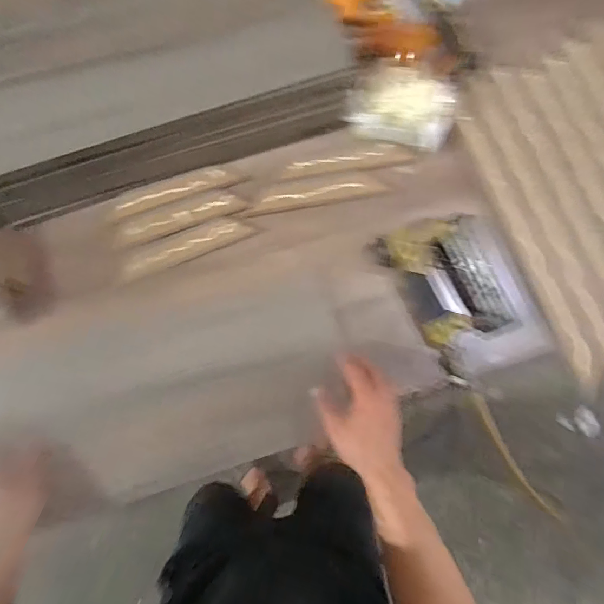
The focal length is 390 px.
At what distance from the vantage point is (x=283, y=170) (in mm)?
594

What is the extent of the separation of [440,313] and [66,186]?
55.3cm

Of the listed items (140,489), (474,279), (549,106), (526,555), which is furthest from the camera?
(526,555)

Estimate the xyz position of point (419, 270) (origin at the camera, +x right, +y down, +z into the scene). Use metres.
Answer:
(0.165, -0.046, 0.563)

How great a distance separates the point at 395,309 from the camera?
1.817 feet

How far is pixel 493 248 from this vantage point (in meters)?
0.584

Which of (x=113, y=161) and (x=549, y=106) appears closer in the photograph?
(x=113, y=161)

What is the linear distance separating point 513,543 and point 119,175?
1574 mm

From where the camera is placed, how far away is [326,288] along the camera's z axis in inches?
21.93

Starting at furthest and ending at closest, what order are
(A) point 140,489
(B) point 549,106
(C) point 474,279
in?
(B) point 549,106
(C) point 474,279
(A) point 140,489

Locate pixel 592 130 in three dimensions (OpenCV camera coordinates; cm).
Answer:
(44.0, -26.4, 61.7)

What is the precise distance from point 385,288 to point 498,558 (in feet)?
4.153

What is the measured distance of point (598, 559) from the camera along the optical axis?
1256mm

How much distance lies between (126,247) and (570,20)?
0.824m

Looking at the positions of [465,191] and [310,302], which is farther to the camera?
[465,191]

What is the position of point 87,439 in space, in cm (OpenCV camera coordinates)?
(-29.0, 18.5, 50.6)

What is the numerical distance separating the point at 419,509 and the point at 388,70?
0.594 m

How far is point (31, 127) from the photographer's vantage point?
1.521 feet

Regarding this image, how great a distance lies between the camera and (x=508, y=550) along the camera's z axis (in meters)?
1.335

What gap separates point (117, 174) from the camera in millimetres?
549

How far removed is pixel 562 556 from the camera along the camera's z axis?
1290mm

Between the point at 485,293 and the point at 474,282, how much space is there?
2.2 centimetres

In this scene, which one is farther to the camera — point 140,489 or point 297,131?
point 297,131
